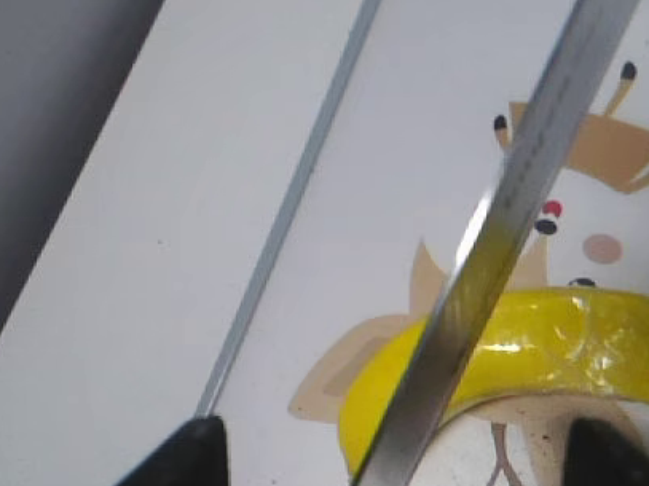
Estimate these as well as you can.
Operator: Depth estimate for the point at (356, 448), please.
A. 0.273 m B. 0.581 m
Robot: A
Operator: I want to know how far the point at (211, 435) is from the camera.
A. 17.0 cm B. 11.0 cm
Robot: B
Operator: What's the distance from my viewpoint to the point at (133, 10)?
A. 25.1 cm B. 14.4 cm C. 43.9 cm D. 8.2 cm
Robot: C
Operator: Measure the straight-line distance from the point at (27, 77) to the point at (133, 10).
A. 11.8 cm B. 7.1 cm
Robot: B
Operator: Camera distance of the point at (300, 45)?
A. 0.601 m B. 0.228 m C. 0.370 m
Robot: C
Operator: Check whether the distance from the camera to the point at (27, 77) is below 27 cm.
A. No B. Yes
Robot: A
